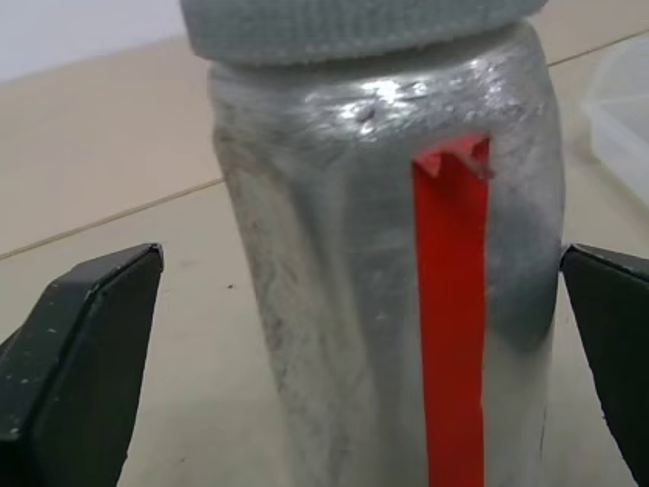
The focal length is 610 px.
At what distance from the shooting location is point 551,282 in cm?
8.5

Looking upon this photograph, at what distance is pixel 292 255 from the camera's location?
76 mm

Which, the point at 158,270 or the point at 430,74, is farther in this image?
the point at 158,270

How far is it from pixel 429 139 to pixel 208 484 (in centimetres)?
10.4

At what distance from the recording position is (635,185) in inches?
8.39

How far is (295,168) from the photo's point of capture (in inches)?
2.70

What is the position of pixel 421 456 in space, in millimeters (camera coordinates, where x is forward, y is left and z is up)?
(86, -14, -30)

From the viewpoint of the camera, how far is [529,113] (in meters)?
0.070

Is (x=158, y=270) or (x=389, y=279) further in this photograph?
(x=158, y=270)

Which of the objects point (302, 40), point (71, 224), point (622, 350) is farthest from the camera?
point (71, 224)

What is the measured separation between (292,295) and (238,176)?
0.056 ft

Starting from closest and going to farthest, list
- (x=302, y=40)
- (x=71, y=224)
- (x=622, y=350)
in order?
1. (x=302, y=40)
2. (x=622, y=350)
3. (x=71, y=224)

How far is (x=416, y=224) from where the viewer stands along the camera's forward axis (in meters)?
0.069

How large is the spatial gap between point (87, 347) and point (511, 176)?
5.2cm

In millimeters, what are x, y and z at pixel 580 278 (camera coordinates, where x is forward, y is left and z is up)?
(96, -40, -5)

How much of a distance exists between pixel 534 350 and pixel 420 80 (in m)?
0.044

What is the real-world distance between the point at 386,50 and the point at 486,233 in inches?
0.96

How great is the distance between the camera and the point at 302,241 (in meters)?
0.074

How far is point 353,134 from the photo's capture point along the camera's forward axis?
0.213ft

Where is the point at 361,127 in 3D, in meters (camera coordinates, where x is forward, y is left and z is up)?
(0.065, -0.004, 0.012)

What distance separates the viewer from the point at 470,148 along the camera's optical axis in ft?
0.219

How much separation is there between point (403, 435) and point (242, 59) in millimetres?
54

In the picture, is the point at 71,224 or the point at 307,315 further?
the point at 71,224
